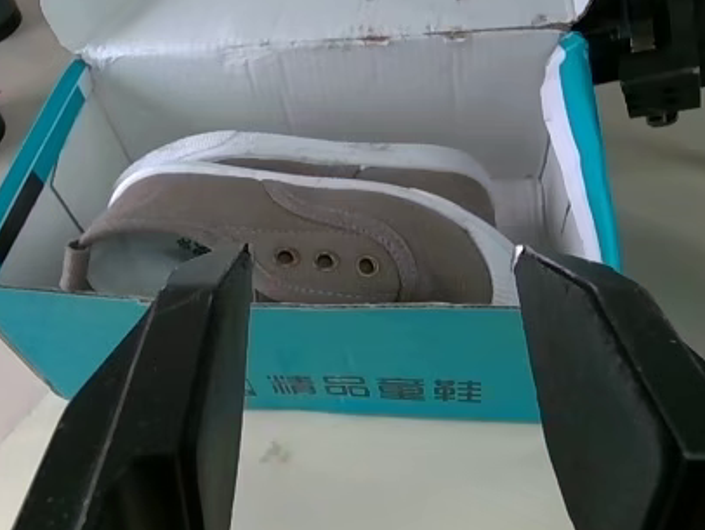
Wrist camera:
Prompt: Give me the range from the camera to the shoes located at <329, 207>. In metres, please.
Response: About 0.238 m.

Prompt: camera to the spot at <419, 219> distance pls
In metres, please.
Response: 0.235 m.

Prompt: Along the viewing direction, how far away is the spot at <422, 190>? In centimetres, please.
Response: I'd say 25.0 cm.

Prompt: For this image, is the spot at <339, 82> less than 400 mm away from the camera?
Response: Yes.

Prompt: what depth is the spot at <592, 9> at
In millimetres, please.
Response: 258 mm, roughly.

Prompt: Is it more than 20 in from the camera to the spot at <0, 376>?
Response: No.

